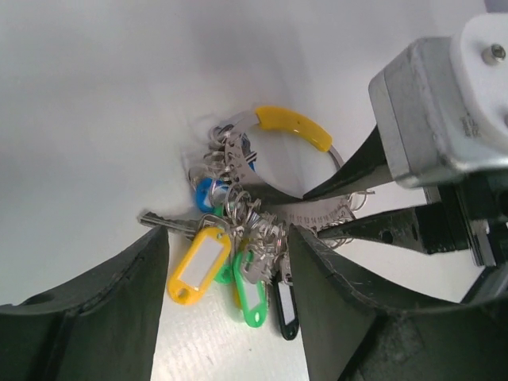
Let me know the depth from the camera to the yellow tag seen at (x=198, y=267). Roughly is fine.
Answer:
Approx. 20 centimetres
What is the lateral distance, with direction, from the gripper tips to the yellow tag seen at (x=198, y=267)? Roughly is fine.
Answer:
2 centimetres left
